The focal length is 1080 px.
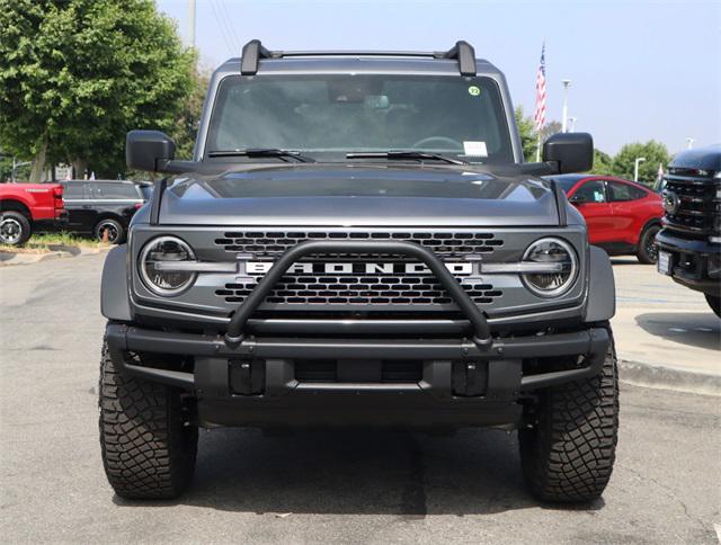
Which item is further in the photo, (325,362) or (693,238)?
(693,238)

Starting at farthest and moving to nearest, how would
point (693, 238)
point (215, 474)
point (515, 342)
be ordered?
point (693, 238), point (215, 474), point (515, 342)

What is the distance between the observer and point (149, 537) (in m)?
4.16

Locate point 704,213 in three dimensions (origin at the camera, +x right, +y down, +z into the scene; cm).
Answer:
(279, -48, 877)

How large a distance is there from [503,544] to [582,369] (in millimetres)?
734

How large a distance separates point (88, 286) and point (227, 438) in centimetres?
941

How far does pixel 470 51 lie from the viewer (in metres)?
6.02

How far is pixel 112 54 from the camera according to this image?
3516cm

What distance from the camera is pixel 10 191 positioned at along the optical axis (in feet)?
71.9

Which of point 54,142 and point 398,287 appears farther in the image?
point 54,142

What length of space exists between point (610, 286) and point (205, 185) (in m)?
1.73

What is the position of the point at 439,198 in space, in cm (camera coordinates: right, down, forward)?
(31, -29, 425)

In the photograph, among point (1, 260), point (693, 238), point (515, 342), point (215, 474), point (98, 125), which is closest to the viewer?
point (515, 342)

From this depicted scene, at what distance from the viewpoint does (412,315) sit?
4.05 m

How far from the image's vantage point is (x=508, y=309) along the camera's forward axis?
13.2 feet

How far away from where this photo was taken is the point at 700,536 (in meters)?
4.29

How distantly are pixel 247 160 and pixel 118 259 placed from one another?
1.25 metres

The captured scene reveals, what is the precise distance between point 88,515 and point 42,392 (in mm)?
2977

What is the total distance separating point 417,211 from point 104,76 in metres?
33.6

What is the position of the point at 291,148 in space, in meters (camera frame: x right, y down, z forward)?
(-0.36, -0.64, 5.56)

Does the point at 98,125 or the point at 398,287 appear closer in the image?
the point at 398,287

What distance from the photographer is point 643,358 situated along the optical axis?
8047 millimetres

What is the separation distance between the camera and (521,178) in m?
4.99
